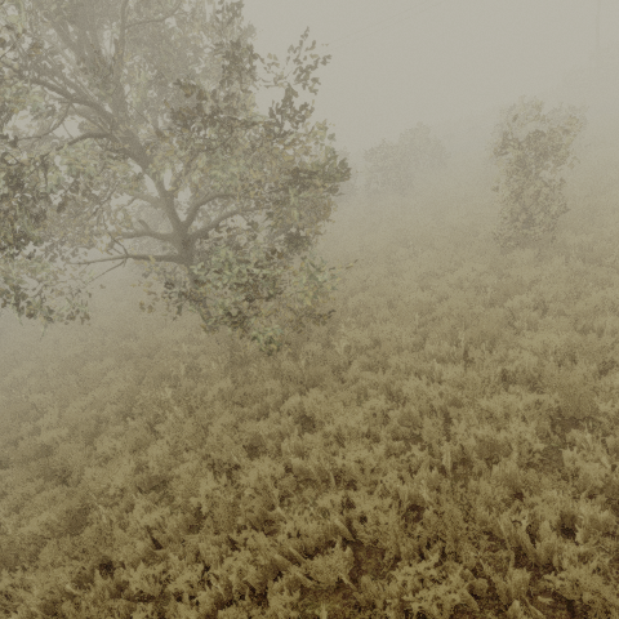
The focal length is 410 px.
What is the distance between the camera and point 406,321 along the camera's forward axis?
866 centimetres

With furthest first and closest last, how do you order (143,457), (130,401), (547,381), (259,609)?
1. (130,401)
2. (143,457)
3. (547,381)
4. (259,609)

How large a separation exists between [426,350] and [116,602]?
607 centimetres

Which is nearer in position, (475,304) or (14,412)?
(475,304)

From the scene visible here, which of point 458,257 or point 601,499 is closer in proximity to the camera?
point 601,499

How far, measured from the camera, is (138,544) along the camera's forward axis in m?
5.02

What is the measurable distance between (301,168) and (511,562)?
6820 millimetres

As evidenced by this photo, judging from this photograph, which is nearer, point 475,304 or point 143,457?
point 143,457

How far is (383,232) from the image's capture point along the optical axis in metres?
15.1

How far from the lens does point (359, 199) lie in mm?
22887

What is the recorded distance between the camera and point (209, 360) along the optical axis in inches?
344

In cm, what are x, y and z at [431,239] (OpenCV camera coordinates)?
(369, -206, 1275)

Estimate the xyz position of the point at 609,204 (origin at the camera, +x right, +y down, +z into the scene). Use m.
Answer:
(8.20, -2.81, 11.60)

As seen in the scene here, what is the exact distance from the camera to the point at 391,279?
36.8 feet

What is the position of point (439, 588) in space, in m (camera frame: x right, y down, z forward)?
(1.12, 2.42, 3.34)

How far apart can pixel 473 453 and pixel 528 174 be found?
7.22 meters

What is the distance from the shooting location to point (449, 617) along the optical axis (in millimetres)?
3610

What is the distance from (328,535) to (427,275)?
8269mm

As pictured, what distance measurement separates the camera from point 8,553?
5.48 m

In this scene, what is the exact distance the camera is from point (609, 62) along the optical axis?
34989mm

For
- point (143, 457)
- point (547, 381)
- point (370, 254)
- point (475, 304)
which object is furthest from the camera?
point (370, 254)

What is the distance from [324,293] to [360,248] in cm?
774
